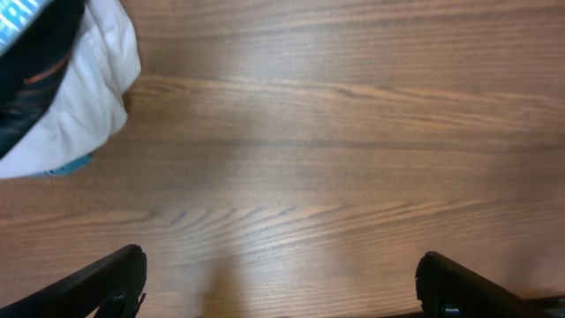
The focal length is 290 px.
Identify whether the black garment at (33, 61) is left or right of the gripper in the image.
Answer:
left
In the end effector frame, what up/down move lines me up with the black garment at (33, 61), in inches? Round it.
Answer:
2 up
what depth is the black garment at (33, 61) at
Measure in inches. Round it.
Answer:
8
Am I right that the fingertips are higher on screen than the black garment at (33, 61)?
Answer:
no
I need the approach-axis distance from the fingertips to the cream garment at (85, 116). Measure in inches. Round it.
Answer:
7
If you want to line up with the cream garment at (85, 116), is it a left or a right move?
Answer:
left
